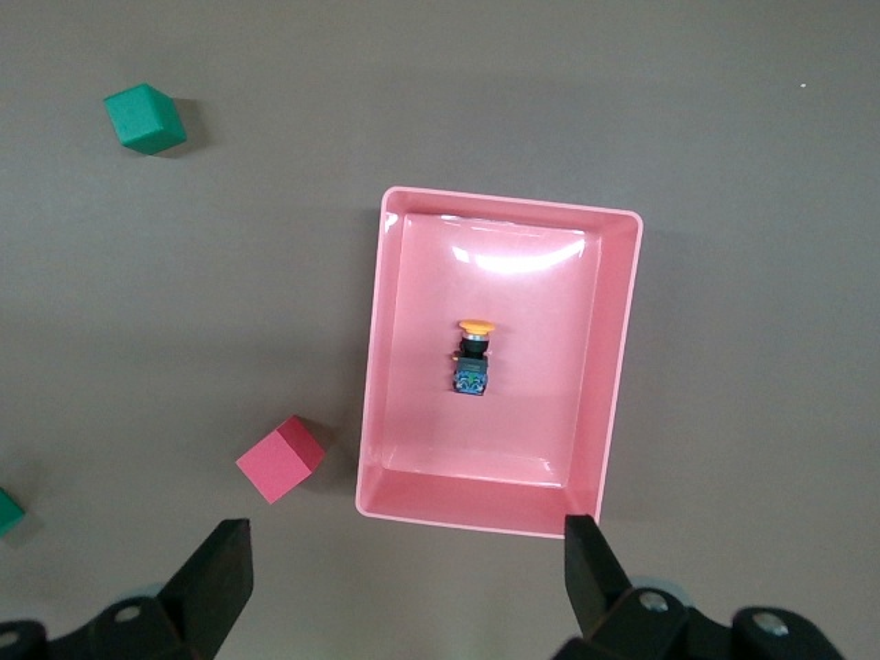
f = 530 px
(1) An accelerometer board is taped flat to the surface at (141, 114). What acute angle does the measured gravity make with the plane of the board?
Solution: about 90°
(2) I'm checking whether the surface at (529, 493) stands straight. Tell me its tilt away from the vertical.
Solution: about 6°
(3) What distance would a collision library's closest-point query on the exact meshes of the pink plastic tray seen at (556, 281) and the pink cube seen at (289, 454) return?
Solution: about 54mm
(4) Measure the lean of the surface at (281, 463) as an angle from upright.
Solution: about 88°
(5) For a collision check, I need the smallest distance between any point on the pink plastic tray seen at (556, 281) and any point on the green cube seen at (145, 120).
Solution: about 240mm
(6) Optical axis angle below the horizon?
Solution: about 82°
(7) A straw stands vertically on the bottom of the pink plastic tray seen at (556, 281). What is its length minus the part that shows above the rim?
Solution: about 95mm
